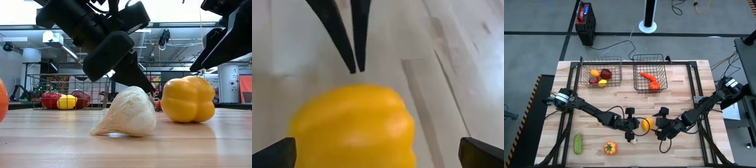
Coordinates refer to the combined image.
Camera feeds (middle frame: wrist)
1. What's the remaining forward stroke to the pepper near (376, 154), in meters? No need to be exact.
around 0.02 m
